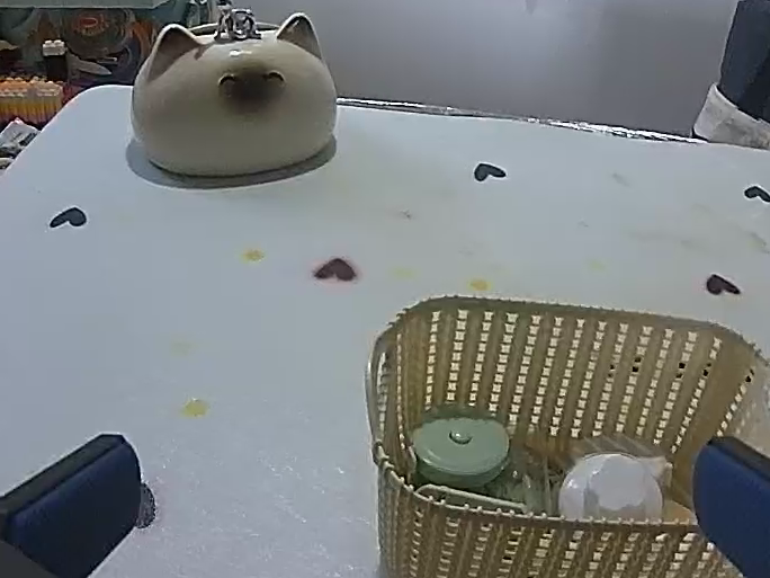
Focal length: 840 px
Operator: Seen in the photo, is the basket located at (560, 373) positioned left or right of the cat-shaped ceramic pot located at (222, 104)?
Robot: right
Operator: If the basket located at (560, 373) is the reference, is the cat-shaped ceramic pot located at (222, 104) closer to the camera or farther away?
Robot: farther
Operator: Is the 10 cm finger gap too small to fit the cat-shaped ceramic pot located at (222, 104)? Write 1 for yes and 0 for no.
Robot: 1
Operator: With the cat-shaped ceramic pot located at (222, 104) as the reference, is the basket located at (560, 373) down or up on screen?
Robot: down
